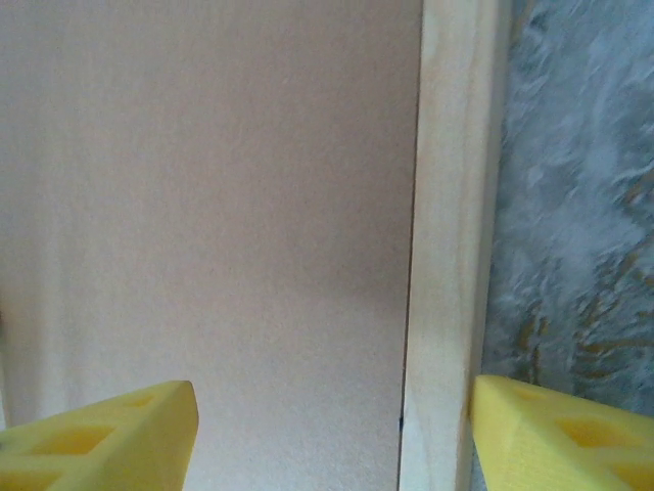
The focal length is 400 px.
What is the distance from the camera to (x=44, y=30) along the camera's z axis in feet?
0.653

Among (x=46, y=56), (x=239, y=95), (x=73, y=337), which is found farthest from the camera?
(x=73, y=337)

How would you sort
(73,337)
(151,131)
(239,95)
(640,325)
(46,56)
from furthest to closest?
(73,337) → (46,56) → (151,131) → (239,95) → (640,325)

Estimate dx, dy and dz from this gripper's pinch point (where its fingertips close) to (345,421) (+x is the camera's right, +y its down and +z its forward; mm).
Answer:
(5, 22, 37)

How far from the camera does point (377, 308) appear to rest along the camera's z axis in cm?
11.8

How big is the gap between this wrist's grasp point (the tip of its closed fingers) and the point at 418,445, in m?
0.034

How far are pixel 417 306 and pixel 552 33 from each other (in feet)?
0.228

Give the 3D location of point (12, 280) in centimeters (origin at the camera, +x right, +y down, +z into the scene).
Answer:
(-21.1, 2.3, 26.3)

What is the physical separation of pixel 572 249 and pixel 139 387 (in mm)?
194

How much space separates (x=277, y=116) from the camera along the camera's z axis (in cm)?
12.9

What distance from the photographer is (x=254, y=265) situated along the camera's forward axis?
5.62 inches

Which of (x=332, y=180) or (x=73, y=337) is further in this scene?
(x=73, y=337)

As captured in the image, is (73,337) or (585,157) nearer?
(585,157)

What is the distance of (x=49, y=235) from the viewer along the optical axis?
226 mm

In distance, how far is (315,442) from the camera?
0.140 m

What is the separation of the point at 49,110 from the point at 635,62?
0.806 ft

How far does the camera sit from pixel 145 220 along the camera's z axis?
0.175 m

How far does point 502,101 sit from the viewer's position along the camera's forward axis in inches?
3.59

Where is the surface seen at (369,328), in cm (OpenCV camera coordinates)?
(1.2, 2.5, 12.0)

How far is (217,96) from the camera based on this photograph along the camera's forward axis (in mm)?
142

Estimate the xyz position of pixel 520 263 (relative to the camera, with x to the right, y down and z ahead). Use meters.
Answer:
(0.046, 0.004, 0.094)

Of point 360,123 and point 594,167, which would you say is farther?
point 360,123

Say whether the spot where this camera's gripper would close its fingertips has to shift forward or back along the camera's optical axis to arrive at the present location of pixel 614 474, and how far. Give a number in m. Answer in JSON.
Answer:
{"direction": "back", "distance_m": 0.037}

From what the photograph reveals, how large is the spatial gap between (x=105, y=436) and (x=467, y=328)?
0.079m

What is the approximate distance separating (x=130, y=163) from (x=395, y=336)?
5.40 inches

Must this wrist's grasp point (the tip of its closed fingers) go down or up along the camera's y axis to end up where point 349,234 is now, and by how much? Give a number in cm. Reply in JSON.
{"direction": "up", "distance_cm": 3.9}
